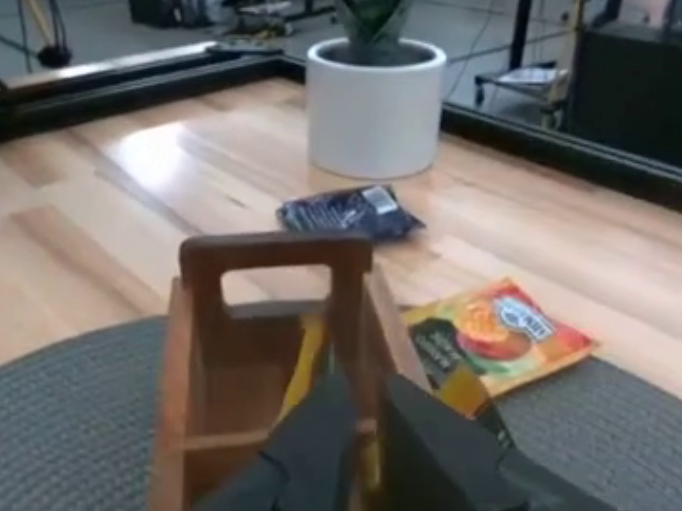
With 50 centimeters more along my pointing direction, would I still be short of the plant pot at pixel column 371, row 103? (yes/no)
no
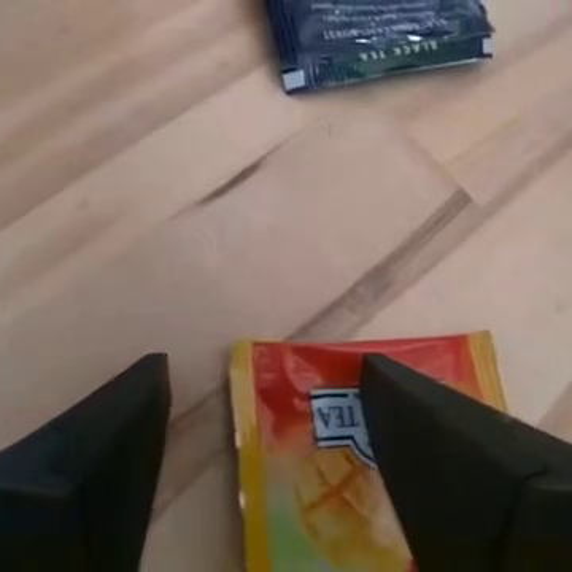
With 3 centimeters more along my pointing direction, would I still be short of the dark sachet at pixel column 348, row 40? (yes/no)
yes
